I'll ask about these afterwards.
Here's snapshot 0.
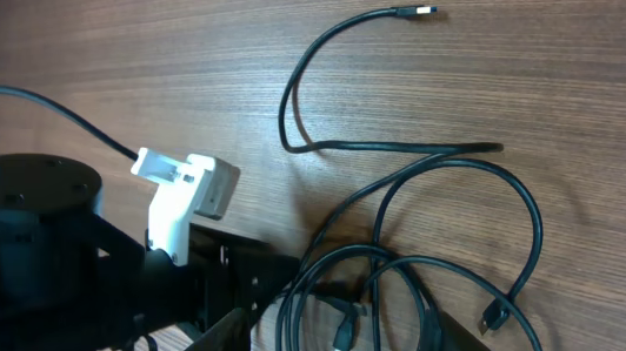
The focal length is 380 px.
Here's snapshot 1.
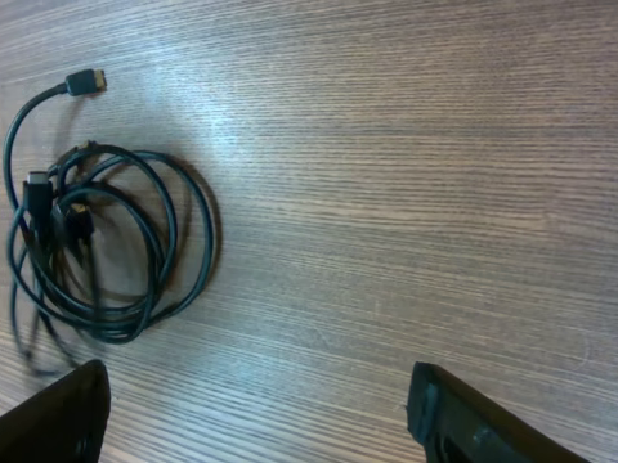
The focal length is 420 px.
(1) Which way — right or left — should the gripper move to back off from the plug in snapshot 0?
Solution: Left.
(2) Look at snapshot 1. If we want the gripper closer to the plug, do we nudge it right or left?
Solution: Left.
